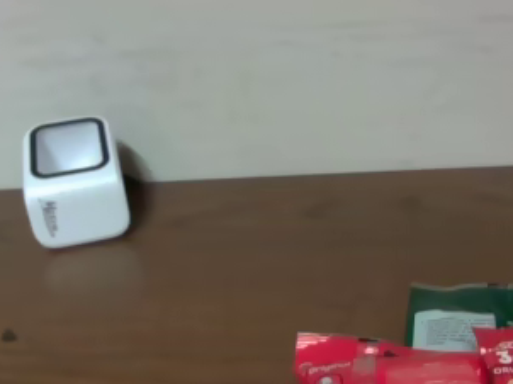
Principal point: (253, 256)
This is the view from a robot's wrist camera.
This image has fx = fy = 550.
1. What is the 3D position of the white barcode scanner relative to the camera, given as x, y, z in inches with axes x right, y down, z forward?
-6.1, -2.3, 18.9
